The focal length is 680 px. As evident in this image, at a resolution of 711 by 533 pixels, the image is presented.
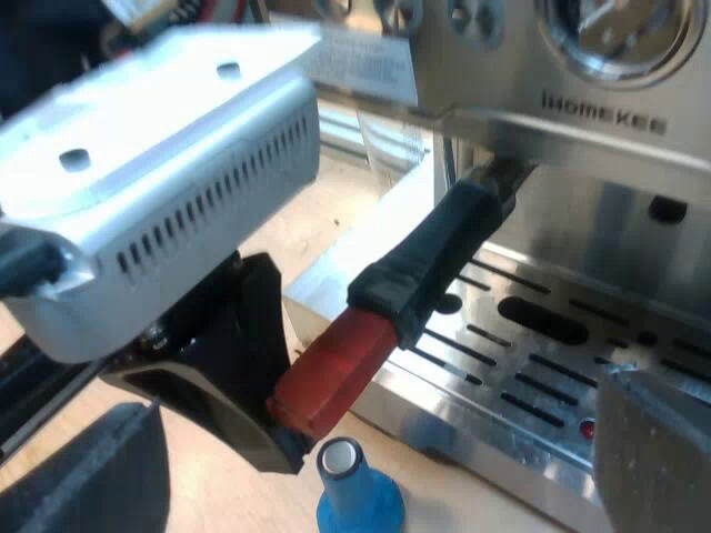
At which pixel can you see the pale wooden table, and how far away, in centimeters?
(339, 223), 58.2 centimeters

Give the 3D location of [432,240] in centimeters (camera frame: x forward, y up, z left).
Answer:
(25.2, 1.4, -2.5)

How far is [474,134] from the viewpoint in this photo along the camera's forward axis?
243 mm

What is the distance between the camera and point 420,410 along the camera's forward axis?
1.253ft

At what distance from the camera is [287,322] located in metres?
0.513

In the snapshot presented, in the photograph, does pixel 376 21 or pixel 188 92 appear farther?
pixel 376 21

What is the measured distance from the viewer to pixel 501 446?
354 mm

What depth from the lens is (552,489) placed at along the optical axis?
0.342 meters

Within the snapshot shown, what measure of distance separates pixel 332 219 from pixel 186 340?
393 mm

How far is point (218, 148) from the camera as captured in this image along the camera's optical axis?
0.151m

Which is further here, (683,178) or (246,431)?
(246,431)

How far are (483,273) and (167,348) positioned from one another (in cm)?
27.0

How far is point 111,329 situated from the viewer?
0.487 feet

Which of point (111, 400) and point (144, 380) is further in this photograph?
point (111, 400)

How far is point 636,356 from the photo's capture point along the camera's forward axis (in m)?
0.372

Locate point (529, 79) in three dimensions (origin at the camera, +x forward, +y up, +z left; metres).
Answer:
(0.213, 0.062, -0.051)

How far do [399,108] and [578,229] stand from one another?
0.179 metres

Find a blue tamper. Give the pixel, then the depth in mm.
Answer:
(353,500), 355 mm

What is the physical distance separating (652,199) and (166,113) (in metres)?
0.272
